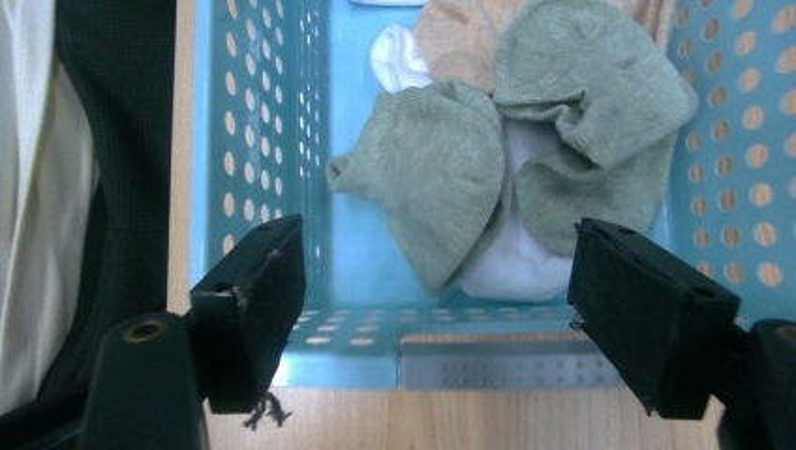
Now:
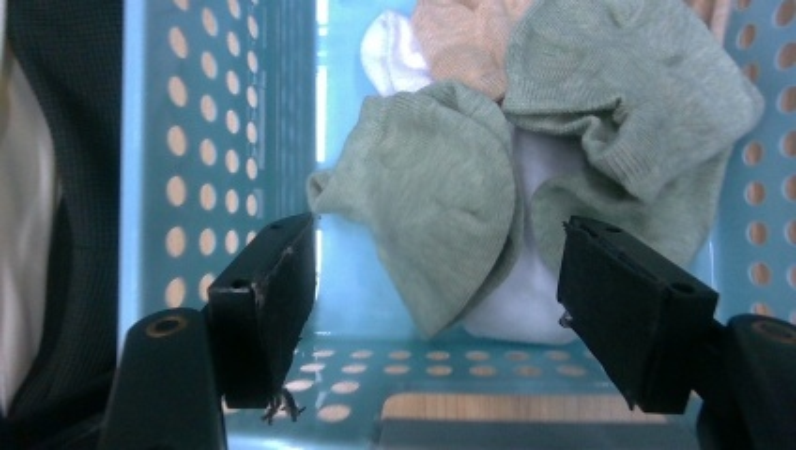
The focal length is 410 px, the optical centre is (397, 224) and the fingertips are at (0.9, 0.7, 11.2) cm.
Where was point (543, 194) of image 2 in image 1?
[526, 170]
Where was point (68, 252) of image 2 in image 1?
[102, 234]
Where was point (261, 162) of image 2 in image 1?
[285, 150]
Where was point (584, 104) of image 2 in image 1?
[557, 95]
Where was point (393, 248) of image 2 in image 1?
[403, 217]
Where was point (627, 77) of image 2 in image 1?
[590, 76]
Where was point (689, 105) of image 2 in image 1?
[639, 98]
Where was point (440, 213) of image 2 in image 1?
[444, 181]
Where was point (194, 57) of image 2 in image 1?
[241, 57]
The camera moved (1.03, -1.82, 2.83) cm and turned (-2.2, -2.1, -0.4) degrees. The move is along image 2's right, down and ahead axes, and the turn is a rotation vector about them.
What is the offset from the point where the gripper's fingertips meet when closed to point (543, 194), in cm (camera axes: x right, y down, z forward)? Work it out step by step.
Match in image 1: (526, 170)
Lens distortion: small
Corrected for the turn = (526, 170) rotated by (2.2, 2.1, 0.4) degrees = (544, 154)
Parallax in y = 154 − 194 = -40 px
Pixels from centre = 154 − 224 = -70 px
Depth = (focal length × move down − pixels from centre × move ahead) ÷ parallax = (410 × (-1.82) − (-70) × 2.83) ÷ (-40) = (-746.2 − (-198.1)) ÷ (-40) = -548.1 ÷ (-40) = 13.7 cm
Right of the camera = (x − centre x) × depth ÷ focal length = (543 − 397) × 13.7 ÷ 410 = 4.9 cm
Down from the camera = (y − centre y) × depth ÷ focal length = (194 − 224) × 13.7 ÷ 410 = -1.0 cm
Offset = (right, down, depth) − fingertips = (4.9, -1.0, 13.7) − (0.9, 0.7, 11.2) = (4.0, -1.7, 2.5) cm
Between the fingers? no
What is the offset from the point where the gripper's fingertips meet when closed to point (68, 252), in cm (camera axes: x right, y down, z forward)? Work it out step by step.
Match in image 1: (102, 234)
Lens distortion: small
Corrected for the turn = (102, 234) rotated by (2.2, 2.1, 0.4) degrees = (124, 216)
Parallax in x = 124 − 68 = 56 px
Pixels from centre = 124 − 397 = -273 px
Depth = (focal length × move right − pixels from centre × move ahead) ÷ parallax = (410 × 1.03 − (-273) × 2.83) ÷ 56 = (422.3 − (-772.59)) ÷ 56 = 1194.89 ÷ 56 = 21.3 cm
Right of the camera ≈ -17.3 cm
Down from the camera ≈ 1.5 cm
Offset = (right, down, depth) − fingertips = (-17.3, 1.5, 21.3) − (0.9, 0.7, 11.2) = (-18.2, 0.8, 10.1) cm
Between the fingers? no
